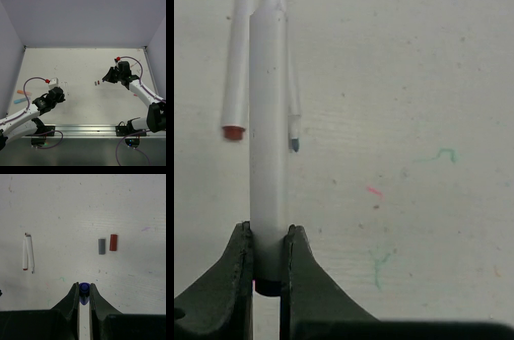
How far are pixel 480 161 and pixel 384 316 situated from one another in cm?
12.6

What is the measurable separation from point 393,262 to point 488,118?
0.407ft

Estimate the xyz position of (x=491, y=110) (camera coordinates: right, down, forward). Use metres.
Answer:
(0.104, -0.043, 0.295)

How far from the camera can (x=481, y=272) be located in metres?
0.29

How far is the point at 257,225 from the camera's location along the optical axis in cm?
12.3

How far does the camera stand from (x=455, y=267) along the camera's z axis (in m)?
0.28

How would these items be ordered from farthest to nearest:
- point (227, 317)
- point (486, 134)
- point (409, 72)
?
point (486, 134), point (409, 72), point (227, 317)

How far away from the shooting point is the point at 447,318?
0.28 m

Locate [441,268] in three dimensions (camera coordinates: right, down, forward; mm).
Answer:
(65, 67, 275)

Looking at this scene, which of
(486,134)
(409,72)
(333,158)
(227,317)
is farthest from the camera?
(486,134)

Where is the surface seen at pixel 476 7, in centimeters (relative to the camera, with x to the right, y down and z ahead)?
(9.3, -11.5, 29.1)

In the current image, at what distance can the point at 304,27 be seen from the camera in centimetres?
23.8

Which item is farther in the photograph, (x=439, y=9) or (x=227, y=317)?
(x=439, y=9)

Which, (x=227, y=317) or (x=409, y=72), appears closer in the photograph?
(x=227, y=317)

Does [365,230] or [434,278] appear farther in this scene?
[434,278]

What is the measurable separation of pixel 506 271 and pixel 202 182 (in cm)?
22.3

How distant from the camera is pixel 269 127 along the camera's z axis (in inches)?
4.75

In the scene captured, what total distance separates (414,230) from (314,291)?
187 millimetres

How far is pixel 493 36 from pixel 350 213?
16.8 centimetres

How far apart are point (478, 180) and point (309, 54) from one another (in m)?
0.15

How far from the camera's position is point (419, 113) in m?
0.27

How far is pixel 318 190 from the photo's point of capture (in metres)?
0.24

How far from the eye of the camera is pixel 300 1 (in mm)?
237
